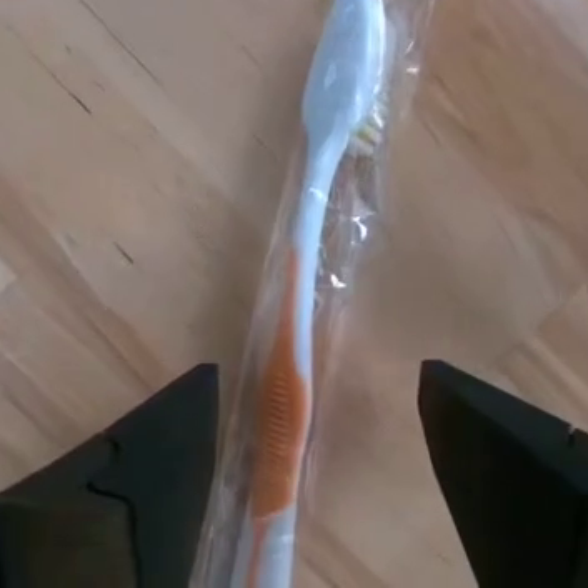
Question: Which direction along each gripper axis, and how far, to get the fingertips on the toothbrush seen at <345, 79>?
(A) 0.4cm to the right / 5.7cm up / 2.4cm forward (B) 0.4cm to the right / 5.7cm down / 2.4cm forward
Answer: A

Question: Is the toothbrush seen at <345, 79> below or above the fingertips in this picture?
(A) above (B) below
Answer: A

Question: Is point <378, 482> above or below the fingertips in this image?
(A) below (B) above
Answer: A

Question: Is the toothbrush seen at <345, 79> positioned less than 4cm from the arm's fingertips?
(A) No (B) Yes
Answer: A

